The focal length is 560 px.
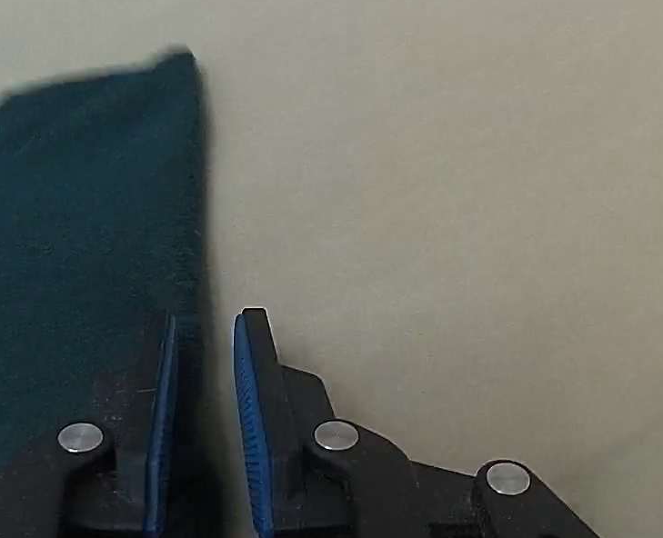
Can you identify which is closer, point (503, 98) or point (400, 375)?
point (400, 375)

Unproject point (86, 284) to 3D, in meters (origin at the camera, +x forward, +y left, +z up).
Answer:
(0.137, 0.063, -0.005)

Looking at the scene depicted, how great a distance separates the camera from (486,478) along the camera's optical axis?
0.07 m

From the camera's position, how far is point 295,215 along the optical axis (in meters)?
0.14

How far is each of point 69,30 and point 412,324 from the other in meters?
0.18

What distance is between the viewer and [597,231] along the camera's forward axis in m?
0.12

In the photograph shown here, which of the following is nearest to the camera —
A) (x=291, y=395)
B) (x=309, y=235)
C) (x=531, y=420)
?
(x=291, y=395)

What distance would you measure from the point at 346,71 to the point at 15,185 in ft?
0.36

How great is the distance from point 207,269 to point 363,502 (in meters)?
0.09

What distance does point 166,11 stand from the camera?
18.9 centimetres

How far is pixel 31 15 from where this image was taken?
0.690 ft

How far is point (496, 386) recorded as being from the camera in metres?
0.11

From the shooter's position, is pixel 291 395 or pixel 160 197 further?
pixel 160 197

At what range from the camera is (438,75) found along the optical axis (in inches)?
6.02

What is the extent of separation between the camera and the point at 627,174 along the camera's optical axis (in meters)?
0.13

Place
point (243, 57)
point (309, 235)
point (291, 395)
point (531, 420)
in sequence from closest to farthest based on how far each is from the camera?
point (291, 395) → point (531, 420) → point (309, 235) → point (243, 57)

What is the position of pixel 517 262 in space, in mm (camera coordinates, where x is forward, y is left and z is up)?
(125, -43, 0)

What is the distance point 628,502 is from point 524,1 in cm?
14.4

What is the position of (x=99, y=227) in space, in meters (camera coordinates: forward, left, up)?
(0.146, 0.064, 0.011)

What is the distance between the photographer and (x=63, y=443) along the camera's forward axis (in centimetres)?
7.0

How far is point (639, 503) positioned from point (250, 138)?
13.5 centimetres

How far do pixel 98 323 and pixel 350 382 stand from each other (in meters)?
0.06

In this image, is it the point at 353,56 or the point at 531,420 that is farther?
the point at 353,56
